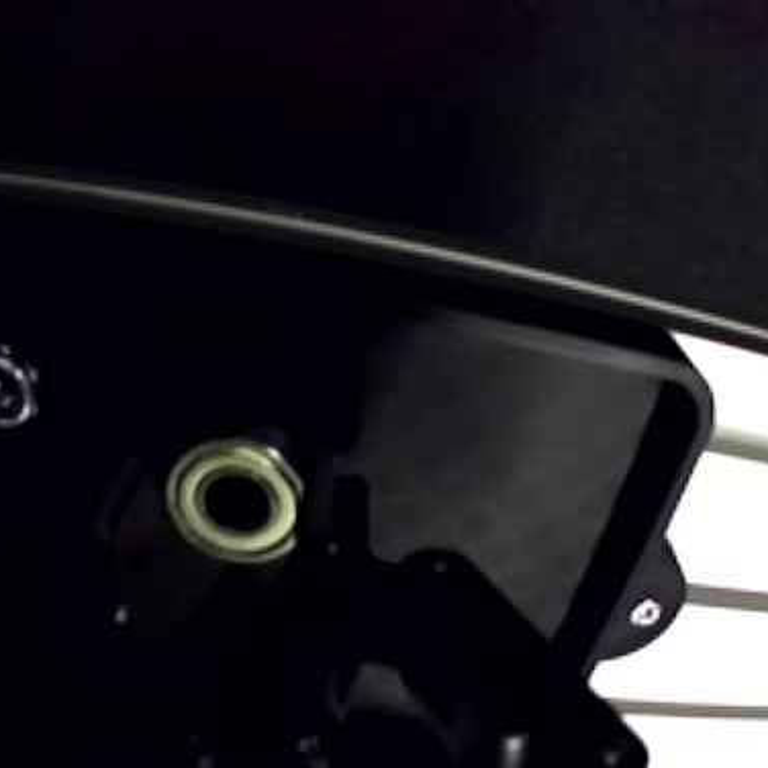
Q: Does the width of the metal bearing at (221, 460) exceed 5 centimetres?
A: No
